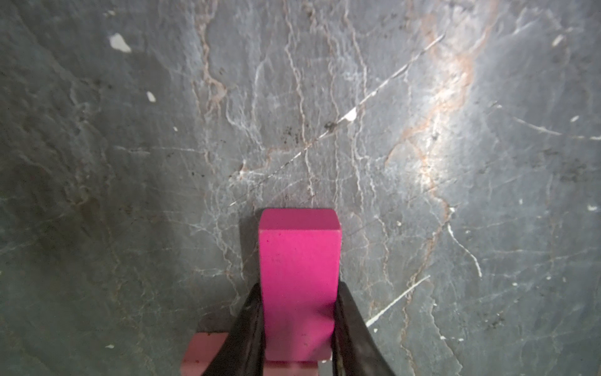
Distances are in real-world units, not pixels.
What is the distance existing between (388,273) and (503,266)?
0.051 m

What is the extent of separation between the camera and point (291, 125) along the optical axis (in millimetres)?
74

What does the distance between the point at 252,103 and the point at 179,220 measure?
0.053 meters

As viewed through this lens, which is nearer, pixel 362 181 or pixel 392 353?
pixel 362 181

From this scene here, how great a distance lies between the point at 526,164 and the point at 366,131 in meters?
0.063

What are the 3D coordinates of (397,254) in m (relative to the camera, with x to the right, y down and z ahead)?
(0.042, 0.030, 0.090)

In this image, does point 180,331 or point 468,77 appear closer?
point 468,77

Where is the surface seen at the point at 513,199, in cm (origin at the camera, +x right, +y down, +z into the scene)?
(8.5, 0.7, 8.3)

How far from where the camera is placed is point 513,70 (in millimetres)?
69

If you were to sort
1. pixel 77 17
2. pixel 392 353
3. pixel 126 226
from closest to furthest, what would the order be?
pixel 77 17 < pixel 126 226 < pixel 392 353

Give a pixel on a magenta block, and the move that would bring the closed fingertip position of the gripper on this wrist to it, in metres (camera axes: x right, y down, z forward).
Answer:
[299,248], offset (0.000, -0.029, -0.024)

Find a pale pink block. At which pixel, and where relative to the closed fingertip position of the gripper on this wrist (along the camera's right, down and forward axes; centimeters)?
(201, 351), offset (-4.5, 2.2, -0.1)

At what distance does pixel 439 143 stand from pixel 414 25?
3.8 cm

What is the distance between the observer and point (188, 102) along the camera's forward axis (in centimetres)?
7.1

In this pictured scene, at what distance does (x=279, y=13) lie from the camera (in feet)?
0.209

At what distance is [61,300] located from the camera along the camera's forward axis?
0.316 ft

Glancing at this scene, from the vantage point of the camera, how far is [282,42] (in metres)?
0.066

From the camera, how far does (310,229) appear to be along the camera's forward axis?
7.0cm

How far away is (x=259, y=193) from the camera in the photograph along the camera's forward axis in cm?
8.1
